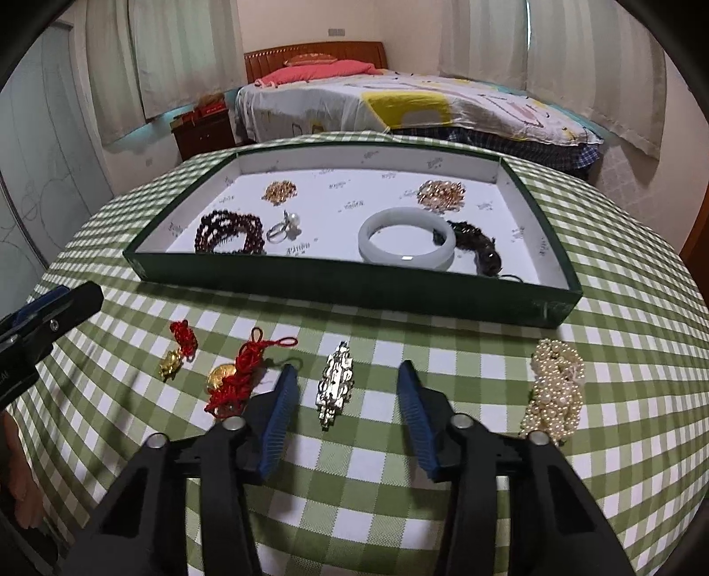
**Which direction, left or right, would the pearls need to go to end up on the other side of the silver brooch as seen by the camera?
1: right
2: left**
2: left

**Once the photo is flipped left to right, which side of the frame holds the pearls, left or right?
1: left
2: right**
1: left

